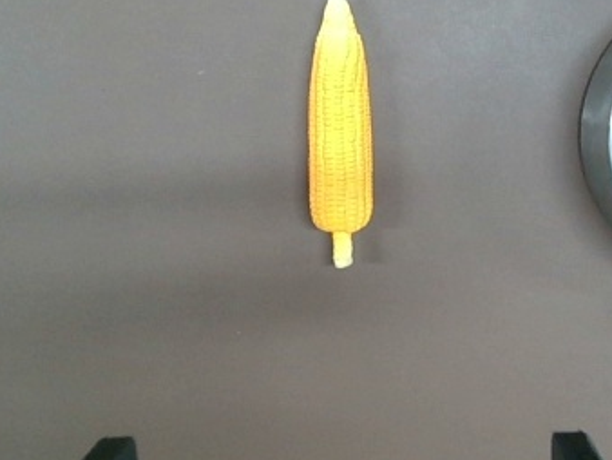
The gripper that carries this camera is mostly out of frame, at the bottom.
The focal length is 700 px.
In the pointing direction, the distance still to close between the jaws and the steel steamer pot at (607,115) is 35.2cm.
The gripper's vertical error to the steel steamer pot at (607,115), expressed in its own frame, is 7.3cm up.
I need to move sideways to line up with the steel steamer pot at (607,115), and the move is 16.9cm right.
